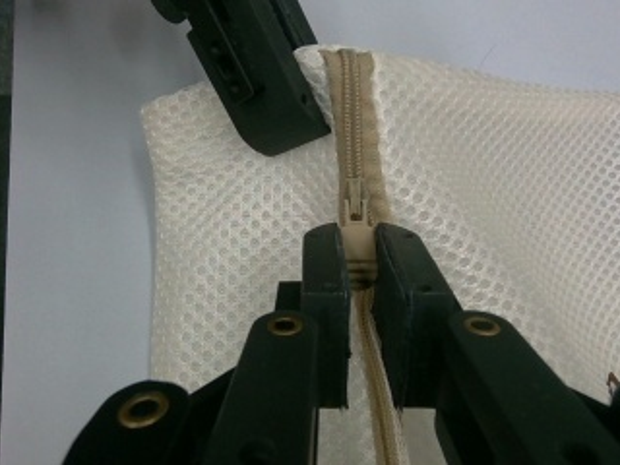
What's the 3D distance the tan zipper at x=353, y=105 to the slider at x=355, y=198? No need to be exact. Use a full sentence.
A straight line from the tan zipper at x=353, y=105 to the slider at x=355, y=198 would be 26 mm long.

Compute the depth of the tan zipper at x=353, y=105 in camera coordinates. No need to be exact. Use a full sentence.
Looking through the camera, the tan zipper at x=353, y=105 is about 110 mm away.

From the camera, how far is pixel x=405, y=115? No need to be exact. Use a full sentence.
The image puts pixel x=405, y=115 at a depth of 121 mm.

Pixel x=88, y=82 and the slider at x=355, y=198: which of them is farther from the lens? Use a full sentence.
Given pixel x=88, y=82 and the slider at x=355, y=198, the farther one from the lens is pixel x=88, y=82.

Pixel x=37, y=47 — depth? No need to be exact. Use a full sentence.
From where the picture was taken, pixel x=37, y=47 is about 175 mm away.

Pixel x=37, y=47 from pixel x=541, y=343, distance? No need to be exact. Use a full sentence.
The real-world distance between pixel x=37, y=47 and pixel x=541, y=343 is approximately 216 mm.

